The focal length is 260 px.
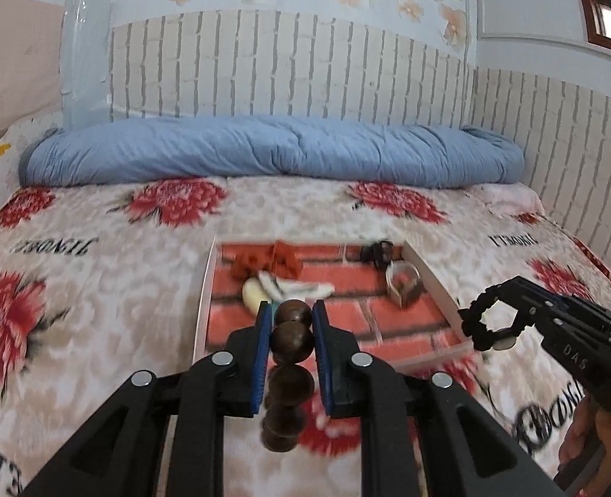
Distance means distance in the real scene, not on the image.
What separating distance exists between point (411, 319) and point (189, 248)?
1.177 feet

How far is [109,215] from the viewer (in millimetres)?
472

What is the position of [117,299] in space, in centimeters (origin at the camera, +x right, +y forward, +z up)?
(-25.4, 28.8, -7.1)

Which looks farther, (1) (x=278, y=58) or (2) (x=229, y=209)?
(1) (x=278, y=58)

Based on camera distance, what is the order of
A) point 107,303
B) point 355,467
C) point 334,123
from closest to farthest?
point 355,467, point 107,303, point 334,123

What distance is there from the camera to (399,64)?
0.98 meters

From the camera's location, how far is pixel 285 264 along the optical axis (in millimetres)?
358

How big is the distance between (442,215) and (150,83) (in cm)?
119.8

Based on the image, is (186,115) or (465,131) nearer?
(186,115)

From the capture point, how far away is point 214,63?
2.760ft

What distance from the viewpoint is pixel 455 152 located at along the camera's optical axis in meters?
0.80

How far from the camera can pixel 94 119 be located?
0.79 m

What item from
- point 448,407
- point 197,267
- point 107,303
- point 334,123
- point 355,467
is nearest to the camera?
point 448,407

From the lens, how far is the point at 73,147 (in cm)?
54.7

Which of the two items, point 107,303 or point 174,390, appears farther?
point 107,303

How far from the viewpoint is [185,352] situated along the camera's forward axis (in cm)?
24.7

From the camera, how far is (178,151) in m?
0.64

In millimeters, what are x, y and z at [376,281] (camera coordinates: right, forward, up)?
(110, 397, -51)

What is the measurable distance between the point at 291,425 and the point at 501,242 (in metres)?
0.71

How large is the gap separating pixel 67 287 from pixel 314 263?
1.321 ft

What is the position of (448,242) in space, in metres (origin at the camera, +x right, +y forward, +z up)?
(0.305, 0.505, 0.012)

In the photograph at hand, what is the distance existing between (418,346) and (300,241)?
0.24 meters

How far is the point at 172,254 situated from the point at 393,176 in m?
0.68
